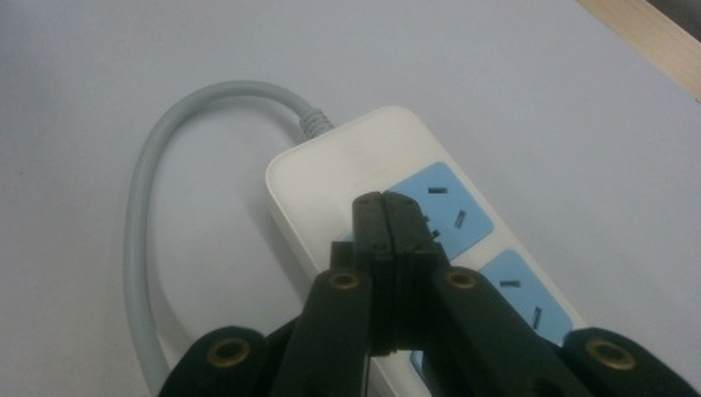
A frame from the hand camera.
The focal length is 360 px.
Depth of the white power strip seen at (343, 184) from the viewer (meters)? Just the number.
0.134
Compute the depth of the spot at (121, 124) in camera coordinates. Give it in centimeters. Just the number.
16.6
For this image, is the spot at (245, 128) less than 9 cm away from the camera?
No
